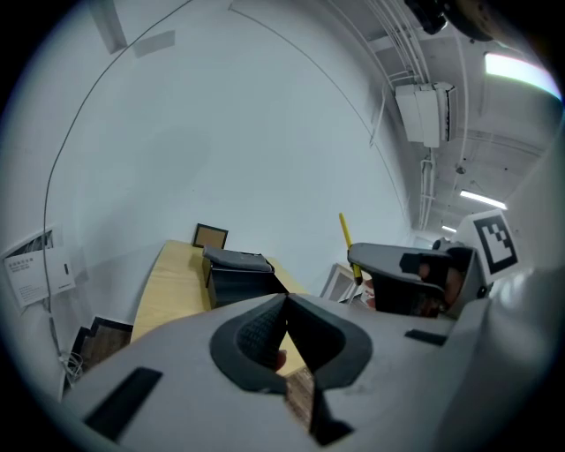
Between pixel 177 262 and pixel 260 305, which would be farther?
pixel 177 262

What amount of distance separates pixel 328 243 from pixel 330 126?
93.5 centimetres

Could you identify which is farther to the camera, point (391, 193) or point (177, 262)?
point (391, 193)

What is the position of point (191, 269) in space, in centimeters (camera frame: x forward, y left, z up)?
(39.6, 32.1, -15.2)

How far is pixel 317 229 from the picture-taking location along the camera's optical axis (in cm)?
99.7

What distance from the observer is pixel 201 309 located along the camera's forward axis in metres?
0.27

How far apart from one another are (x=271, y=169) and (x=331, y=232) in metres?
0.73

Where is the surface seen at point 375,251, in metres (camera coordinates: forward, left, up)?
(0.121, -0.095, -0.026)

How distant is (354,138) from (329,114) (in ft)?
1.18

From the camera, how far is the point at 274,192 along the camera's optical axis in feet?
2.38

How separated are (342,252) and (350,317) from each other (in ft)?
4.57

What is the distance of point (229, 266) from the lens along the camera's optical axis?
403mm

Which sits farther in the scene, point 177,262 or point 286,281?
point 286,281

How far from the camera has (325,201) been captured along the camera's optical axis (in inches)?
37.99

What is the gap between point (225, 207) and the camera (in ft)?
1.99

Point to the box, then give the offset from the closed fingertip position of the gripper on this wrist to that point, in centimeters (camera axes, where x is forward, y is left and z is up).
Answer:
(237, 274), offset (30.7, 16.1, -11.1)

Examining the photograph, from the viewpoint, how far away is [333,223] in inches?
42.82

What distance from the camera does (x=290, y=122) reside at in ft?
2.14
